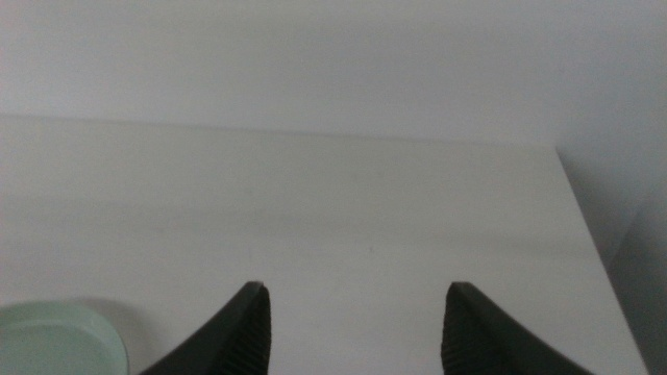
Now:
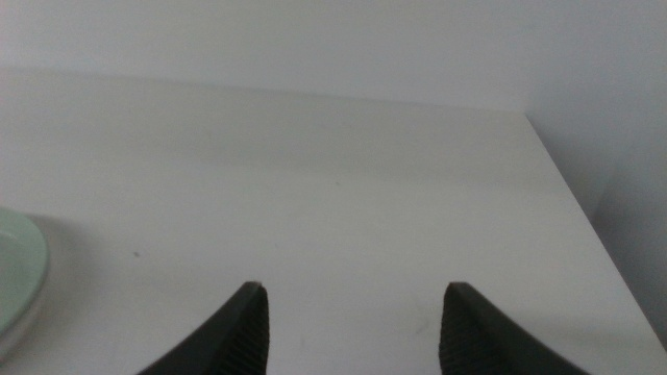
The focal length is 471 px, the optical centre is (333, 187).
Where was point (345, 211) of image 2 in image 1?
[375, 286]
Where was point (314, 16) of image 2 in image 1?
[343, 65]
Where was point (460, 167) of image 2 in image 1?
[485, 225]
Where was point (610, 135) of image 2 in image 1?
[641, 167]
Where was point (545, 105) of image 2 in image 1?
[575, 140]
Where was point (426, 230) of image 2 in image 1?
hidden
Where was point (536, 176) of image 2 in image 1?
[560, 234]
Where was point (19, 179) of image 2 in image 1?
[88, 260]
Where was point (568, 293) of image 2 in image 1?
out of view
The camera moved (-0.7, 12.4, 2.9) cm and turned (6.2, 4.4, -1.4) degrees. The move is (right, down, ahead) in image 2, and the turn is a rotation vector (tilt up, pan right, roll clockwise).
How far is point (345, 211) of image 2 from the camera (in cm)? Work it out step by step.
Match in image 1: (375, 286)
Lens distortion: small
Corrected for the turn = (375, 286) rotated by (-6.2, -4.4, 1.4) degrees = (336, 341)
Disparity in y = 341 - 211 = 130 px
Pixels from centre = 341 - 187 = 154 px
Depth = (focal length * move down - pixels from centre * move ahead) / disparity = (471 * 12.4 - 154 * 2.9) / 130 = (5840.4 - 446.6) / 130 = 5393.8 / 130 = 41.5 cm
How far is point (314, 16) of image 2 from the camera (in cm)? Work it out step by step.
Match in image 1: (343, 65)
Lens distortion: small
Corrected for the turn = (343, 65) rotated by (-6.2, -4.4, 1.4) degrees = (309, 118)
Disparity in y = 118 - 16 = 102 px
Pixels from centre = 118 - 187 = -69 px
Depth = (focal length * move down - pixels from centre * move ahead) / disparity = (471 * 12.4 - (-69) * 2.9) / 102 = (5840.4 - (-200.1)) / 102 = 6040.5 / 102 = 59.2 cm
